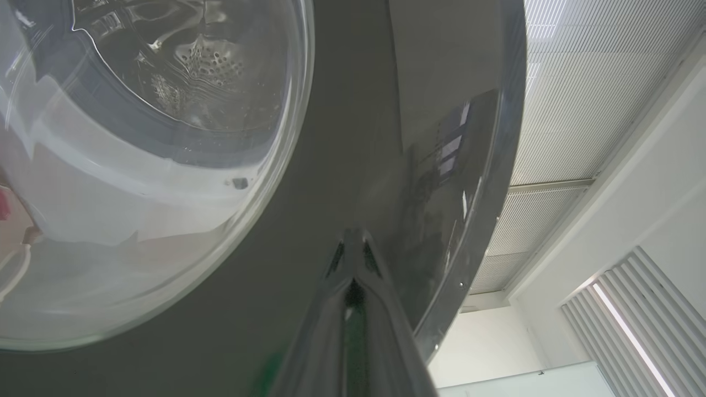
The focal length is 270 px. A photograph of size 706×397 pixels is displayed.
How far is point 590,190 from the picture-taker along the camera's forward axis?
1.706 meters

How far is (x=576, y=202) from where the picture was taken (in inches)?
71.57

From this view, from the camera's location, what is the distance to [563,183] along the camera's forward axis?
1685 mm
